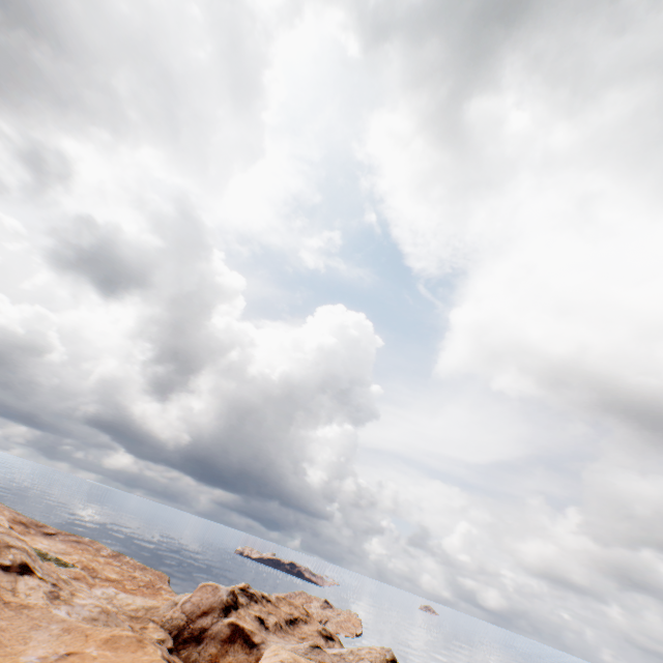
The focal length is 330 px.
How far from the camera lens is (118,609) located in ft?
115

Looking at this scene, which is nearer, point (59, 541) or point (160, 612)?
point (160, 612)

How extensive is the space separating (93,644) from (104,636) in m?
1.33

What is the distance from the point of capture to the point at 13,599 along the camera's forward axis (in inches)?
930

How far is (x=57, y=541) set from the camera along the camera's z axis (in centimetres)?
4441

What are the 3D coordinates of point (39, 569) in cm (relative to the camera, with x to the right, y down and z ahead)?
(-2519, 2054, 2864)

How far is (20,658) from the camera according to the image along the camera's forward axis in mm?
18031

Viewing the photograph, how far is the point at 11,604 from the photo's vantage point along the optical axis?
2303cm

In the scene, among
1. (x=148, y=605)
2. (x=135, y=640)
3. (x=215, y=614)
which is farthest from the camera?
(x=148, y=605)

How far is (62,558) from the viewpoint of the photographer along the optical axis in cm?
4056

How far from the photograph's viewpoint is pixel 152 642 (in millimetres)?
24578

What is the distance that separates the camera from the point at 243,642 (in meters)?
31.4

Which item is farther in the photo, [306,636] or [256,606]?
[306,636]

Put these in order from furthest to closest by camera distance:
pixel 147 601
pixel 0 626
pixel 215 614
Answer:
pixel 147 601
pixel 215 614
pixel 0 626

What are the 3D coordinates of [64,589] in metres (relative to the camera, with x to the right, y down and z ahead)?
(-22.43, 21.73, 27.88)

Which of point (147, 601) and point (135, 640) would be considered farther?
point (147, 601)

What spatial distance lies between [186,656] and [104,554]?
2319cm

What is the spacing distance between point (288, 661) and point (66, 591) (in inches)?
767

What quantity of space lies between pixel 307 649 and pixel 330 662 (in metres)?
2.51

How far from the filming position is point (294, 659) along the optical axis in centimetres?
2648

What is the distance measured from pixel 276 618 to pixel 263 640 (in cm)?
865

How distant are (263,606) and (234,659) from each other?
13415mm

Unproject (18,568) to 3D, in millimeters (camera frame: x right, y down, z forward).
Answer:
(-24711, 18666, 26141)
